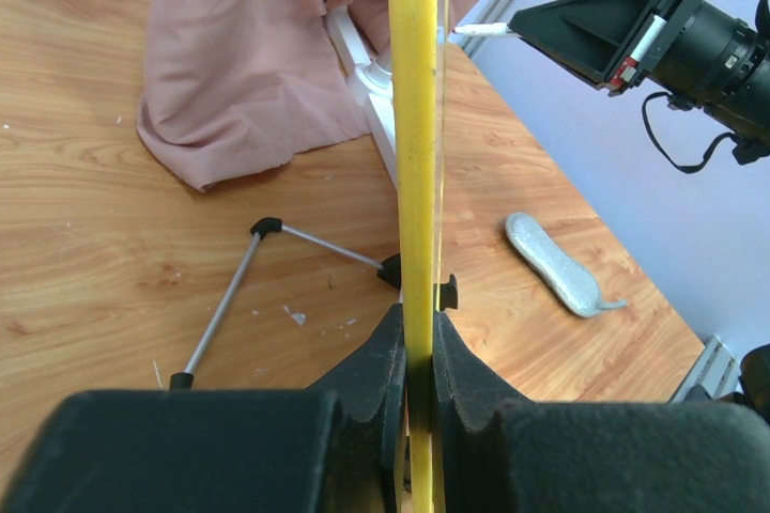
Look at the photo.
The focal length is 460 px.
State whether the white marker seen at (490,29) appears left or right of the gripper.
right
Along the tool's pointing axis, how far past the tip is the white marker seen at (490,29)? A rough figure will do.
27 cm
